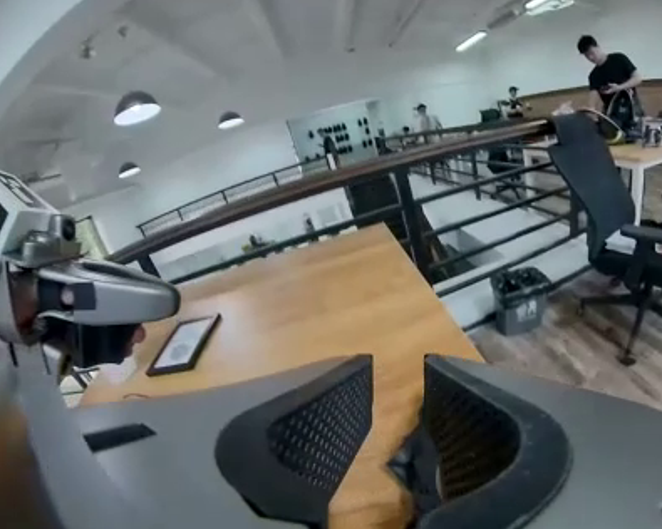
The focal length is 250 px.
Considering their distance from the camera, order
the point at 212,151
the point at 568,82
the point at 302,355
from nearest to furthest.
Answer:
the point at 302,355 → the point at 568,82 → the point at 212,151

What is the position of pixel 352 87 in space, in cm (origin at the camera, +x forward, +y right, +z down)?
(499.8, 29.2, -401.8)

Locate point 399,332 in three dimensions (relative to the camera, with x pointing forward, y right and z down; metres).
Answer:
(0.456, 0.122, 0.129)

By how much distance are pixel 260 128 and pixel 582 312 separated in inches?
253.93

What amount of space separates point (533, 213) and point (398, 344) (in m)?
2.300

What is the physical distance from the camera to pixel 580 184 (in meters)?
0.716

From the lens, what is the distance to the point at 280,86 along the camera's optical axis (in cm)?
498.6

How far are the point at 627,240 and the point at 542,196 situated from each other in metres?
0.511

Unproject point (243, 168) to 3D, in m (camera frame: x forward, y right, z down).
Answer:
(5.884, -2.149, -2.204)

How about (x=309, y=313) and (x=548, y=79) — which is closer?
(x=309, y=313)

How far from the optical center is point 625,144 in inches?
32.66

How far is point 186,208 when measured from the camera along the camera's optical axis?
20.286 feet

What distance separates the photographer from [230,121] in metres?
4.525

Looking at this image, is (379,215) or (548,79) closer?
(379,215)

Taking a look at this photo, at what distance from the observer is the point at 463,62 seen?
177.09 inches

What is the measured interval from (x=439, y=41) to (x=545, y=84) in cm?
279.6

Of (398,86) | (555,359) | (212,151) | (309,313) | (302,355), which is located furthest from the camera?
(212,151)

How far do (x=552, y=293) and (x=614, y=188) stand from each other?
2.339 feet

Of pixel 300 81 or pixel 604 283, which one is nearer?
pixel 604 283

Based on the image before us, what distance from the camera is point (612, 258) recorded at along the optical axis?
0.652 metres

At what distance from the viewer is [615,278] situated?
91.0 cm

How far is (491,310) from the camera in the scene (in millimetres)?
1210

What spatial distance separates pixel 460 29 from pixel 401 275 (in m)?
6.404
